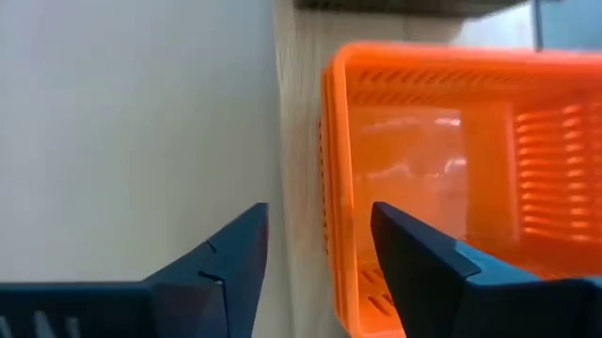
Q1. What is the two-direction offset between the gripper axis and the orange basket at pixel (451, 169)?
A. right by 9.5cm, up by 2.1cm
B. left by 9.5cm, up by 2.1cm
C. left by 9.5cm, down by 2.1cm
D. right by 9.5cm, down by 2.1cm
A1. D.

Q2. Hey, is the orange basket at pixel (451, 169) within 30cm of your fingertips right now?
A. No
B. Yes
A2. B.

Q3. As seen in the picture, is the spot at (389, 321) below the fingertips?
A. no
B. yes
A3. B.

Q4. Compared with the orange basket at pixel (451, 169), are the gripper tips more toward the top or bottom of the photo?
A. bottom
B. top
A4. A.

